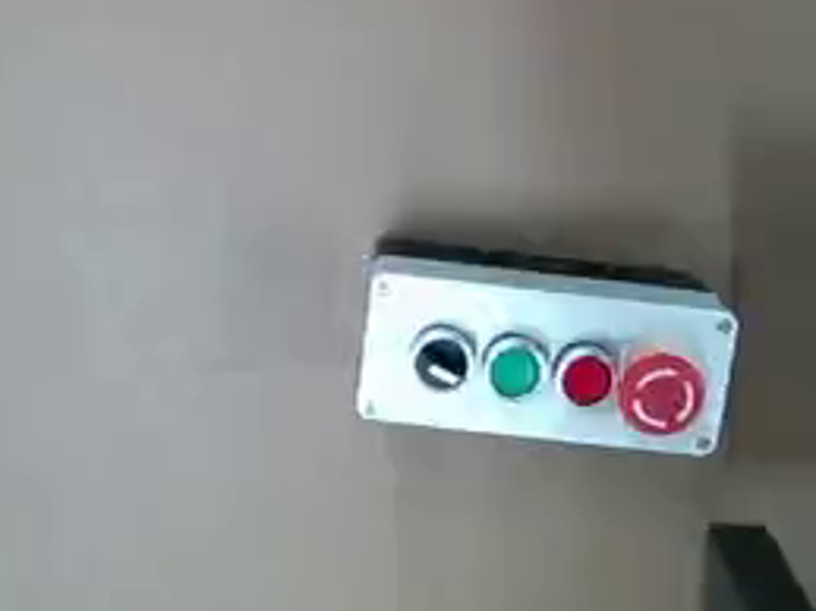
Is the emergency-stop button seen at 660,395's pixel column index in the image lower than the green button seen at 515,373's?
No.
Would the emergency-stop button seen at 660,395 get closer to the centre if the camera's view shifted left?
No.
